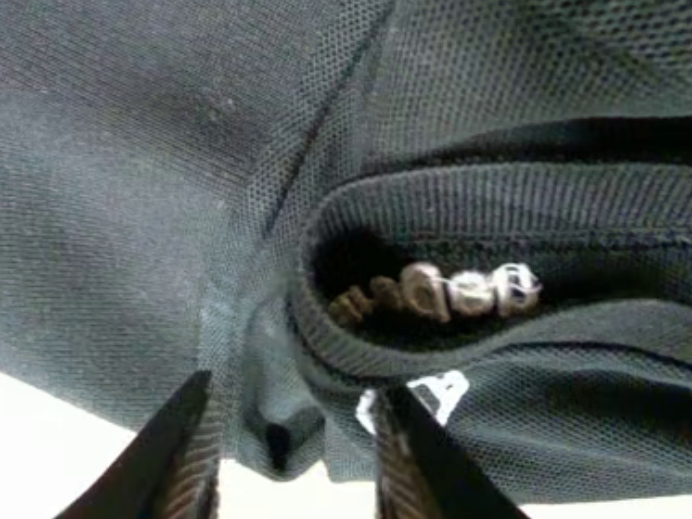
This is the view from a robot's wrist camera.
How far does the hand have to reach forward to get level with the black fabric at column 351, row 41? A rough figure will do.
0.02 meters.

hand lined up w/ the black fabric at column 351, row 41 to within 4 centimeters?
No.

